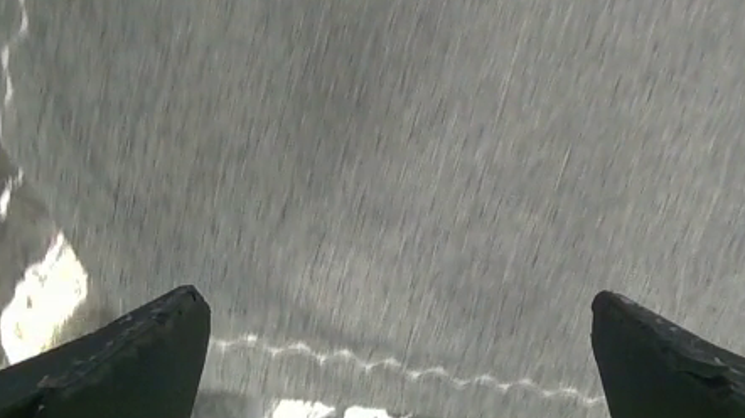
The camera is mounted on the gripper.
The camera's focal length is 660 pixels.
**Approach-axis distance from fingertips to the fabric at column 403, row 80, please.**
0.136 meters forward.

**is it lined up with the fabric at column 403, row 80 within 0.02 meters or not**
No.

